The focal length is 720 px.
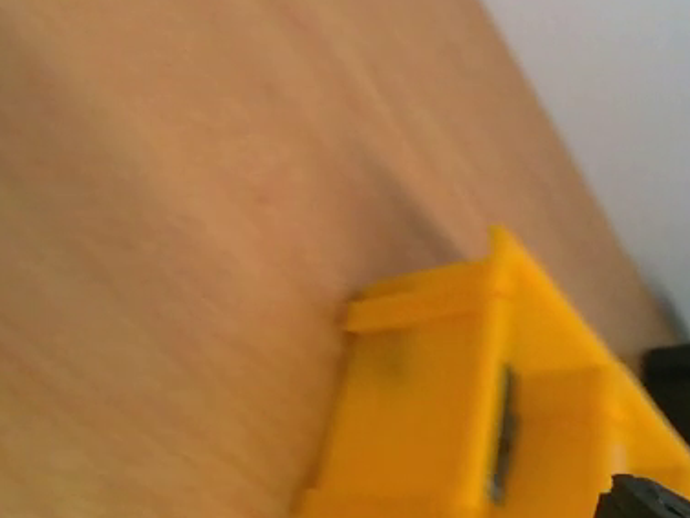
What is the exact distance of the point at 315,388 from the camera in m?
0.307

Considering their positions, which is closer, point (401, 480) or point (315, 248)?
point (401, 480)

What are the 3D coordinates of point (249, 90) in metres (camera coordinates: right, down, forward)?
(-0.043, -0.075, 0.318)

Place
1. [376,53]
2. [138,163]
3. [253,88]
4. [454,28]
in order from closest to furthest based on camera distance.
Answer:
1. [138,163]
2. [253,88]
3. [376,53]
4. [454,28]

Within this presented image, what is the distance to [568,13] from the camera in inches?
21.84

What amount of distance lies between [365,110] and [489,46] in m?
0.204

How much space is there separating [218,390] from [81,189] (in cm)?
8.9

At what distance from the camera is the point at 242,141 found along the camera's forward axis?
0.306 meters

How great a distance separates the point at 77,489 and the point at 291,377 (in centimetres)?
10.8

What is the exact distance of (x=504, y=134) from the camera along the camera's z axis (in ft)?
1.749

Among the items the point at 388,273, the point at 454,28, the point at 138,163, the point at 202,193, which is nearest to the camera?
the point at 138,163

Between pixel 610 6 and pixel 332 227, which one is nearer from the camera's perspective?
pixel 332 227

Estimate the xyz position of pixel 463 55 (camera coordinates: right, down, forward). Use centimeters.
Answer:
(8.1, -14.0, 50.9)

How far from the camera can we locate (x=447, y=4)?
510 mm

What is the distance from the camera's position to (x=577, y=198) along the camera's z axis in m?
0.625

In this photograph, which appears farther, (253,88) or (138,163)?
(253,88)

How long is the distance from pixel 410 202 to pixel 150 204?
184mm

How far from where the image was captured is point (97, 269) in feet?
0.764

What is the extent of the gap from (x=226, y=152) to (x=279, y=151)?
35 mm

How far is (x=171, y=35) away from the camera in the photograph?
28.6 centimetres

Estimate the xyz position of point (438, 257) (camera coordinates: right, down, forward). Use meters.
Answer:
(0.052, -0.001, 0.418)

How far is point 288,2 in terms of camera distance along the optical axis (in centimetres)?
35.8

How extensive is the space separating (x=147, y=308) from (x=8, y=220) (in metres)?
0.057
